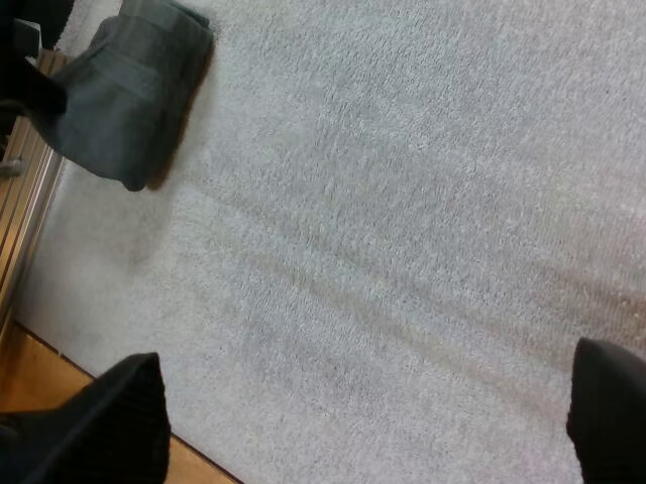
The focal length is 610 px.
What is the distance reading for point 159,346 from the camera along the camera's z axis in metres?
0.498

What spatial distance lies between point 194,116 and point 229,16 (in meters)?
0.087

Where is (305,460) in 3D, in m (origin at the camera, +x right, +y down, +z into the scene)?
(-0.017, 0.139, 0.411)

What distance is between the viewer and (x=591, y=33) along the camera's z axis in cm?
35.4

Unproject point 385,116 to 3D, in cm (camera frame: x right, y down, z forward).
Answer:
(3.7, -9.2, 41.9)

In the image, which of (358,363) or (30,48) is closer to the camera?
(358,363)

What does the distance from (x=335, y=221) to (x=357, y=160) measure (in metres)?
0.045

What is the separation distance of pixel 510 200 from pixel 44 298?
1.449ft

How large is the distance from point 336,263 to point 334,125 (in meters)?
0.101

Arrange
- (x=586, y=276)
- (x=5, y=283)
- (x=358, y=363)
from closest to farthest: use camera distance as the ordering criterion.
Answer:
(x=586, y=276), (x=358, y=363), (x=5, y=283)

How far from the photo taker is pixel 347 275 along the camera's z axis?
0.415 m

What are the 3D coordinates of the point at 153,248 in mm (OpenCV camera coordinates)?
(-148, -3, 518)

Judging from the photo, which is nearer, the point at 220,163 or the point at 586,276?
the point at 586,276

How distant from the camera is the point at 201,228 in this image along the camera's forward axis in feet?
1.619

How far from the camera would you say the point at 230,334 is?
46.1 centimetres

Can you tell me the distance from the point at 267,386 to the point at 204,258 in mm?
117

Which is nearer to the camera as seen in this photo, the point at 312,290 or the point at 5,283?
the point at 312,290

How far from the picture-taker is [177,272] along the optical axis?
19.70 inches

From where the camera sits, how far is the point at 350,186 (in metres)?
0.425

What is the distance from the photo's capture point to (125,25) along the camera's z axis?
0.504 m

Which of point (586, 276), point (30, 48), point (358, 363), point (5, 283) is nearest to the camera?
point (586, 276)

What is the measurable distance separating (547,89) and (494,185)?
6.3 cm

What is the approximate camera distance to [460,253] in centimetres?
37.5
